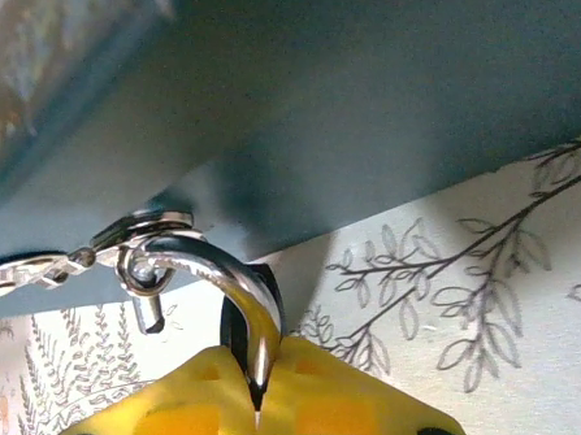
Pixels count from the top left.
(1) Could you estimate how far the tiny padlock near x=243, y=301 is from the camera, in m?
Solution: 0.083 meters, roughly.
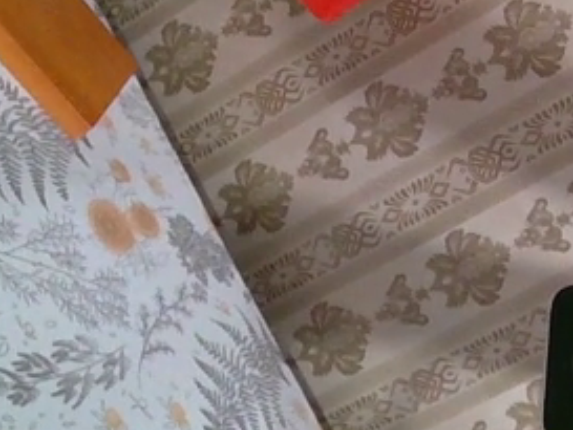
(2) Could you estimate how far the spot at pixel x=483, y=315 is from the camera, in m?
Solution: 0.666 meters, roughly.
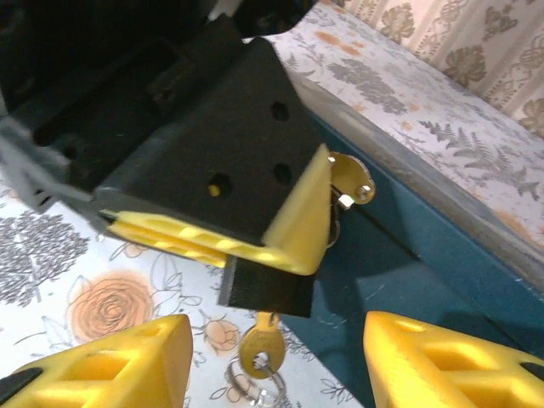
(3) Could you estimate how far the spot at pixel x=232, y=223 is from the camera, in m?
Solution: 0.074 meters, roughly.
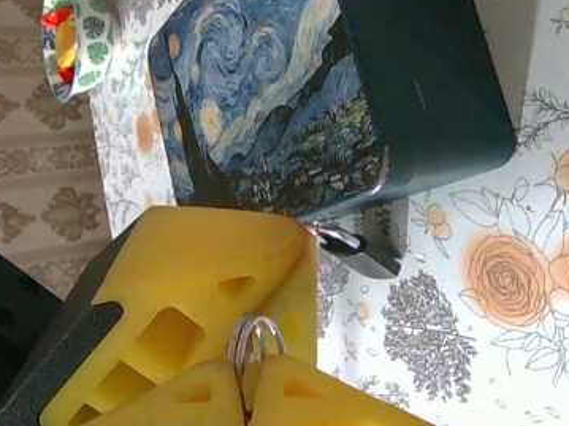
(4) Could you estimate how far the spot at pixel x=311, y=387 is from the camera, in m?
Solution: 0.083 meters, roughly.
